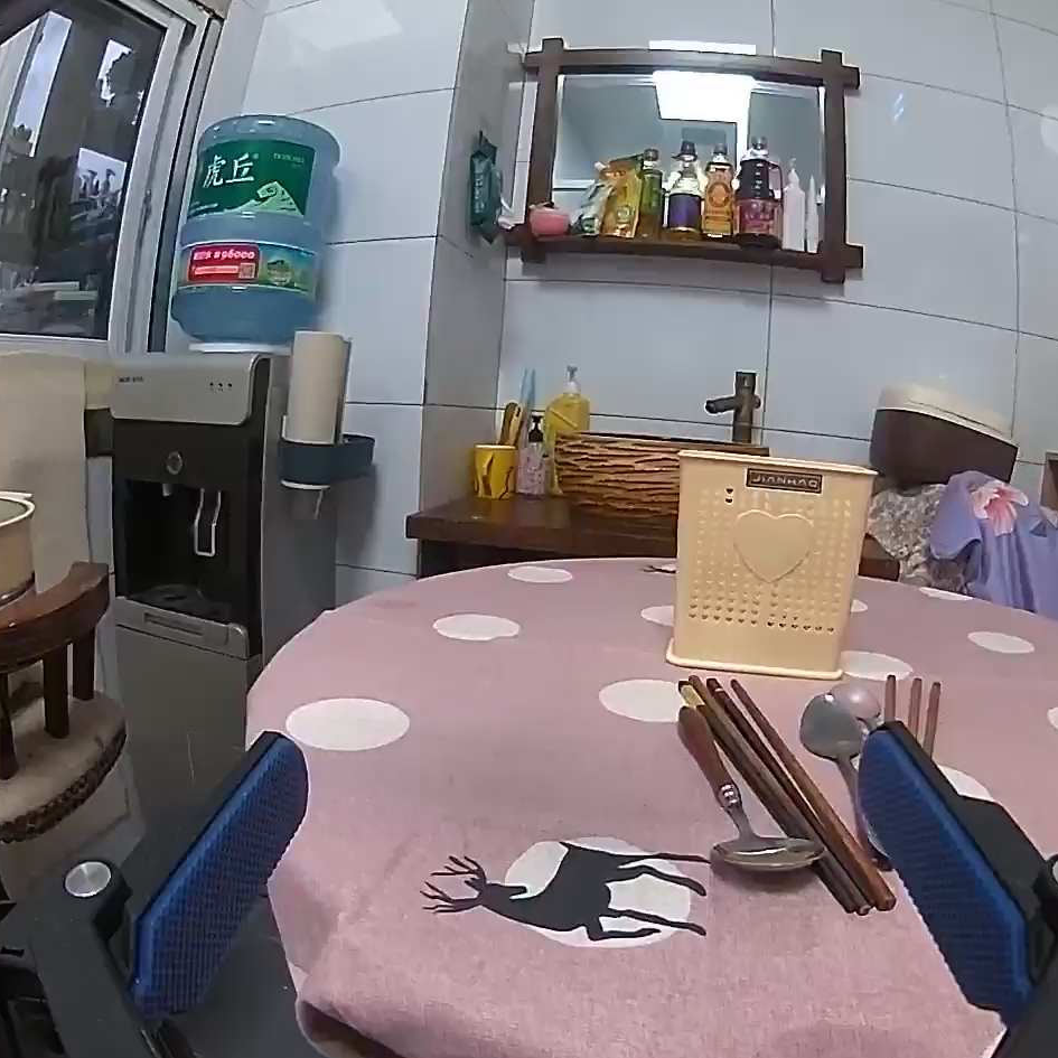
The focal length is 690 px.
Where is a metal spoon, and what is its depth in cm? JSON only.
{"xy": [751, 853], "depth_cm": 25.3}
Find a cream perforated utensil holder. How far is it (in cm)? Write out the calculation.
Pixel: (770, 530)
Edges: (677, 556), (857, 574)
Apparent size = √((857 - 677)² + (574 - 556)²) = 181 px
Real size ≈ 13.1 cm
Distance from the camera = focal length × real size / apparent size = 690 × 13.1 / 181 = 49.9 cm
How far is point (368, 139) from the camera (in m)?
1.08
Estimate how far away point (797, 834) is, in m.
0.27
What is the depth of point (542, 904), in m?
0.23
